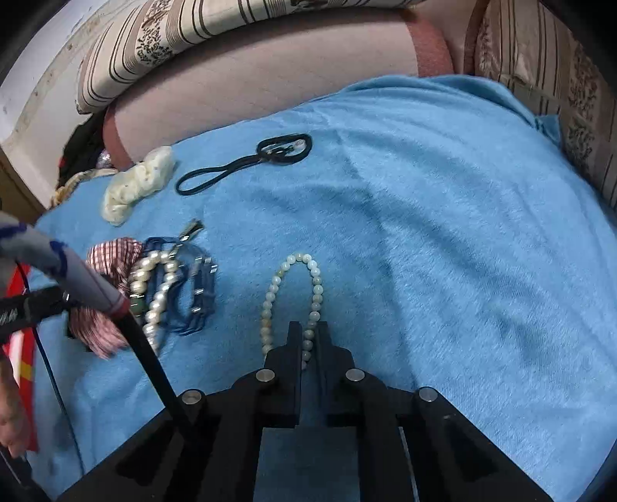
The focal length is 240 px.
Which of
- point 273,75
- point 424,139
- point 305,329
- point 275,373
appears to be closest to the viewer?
point 275,373

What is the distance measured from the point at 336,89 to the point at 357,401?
44.2 cm

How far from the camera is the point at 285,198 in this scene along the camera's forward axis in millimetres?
179

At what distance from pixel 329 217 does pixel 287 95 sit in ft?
1.071

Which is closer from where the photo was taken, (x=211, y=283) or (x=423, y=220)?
(x=423, y=220)

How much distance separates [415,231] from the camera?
12.7cm

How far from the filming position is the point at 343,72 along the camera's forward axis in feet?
0.996

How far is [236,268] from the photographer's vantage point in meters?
0.156

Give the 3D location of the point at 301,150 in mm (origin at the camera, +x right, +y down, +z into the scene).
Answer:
(-3, -113, 213)

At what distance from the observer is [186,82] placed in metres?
0.296

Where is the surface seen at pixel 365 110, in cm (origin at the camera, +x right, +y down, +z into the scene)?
(7.7, -19.5, 24.4)

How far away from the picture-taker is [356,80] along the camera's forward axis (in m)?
0.312

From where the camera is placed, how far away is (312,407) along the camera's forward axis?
100 millimetres

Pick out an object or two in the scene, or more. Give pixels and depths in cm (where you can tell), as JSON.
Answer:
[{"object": "white pearl strand", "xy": [152, 293]}, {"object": "scrunchie", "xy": [112, 254], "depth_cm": 14.1}, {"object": "cloth", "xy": [443, 251], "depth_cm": 11.7}, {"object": "pale green bead bracelet", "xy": [292, 285]}, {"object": "dark blue bracelet", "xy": [192, 293]}]

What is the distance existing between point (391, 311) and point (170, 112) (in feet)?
1.617

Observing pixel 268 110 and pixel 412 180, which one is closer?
pixel 412 180

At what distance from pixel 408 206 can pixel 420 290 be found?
5.6cm

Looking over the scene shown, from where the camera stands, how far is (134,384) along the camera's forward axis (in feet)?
0.401
